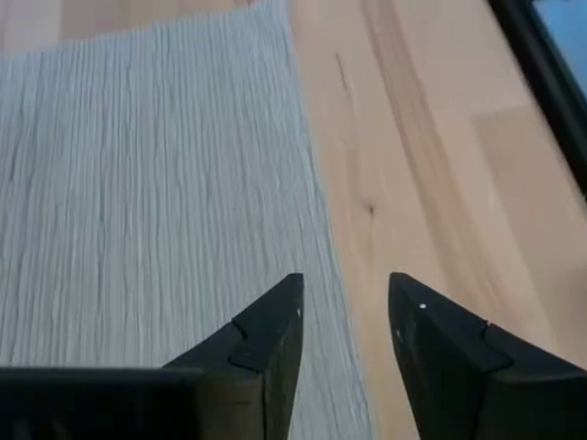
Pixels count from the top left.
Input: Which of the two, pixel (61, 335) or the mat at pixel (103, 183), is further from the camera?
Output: The mat at pixel (103, 183).
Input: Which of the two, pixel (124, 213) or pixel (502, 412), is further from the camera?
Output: Pixel (124, 213).
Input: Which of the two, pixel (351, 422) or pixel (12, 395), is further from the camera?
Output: Pixel (351, 422).
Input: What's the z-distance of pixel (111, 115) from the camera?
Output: 27.9 cm.
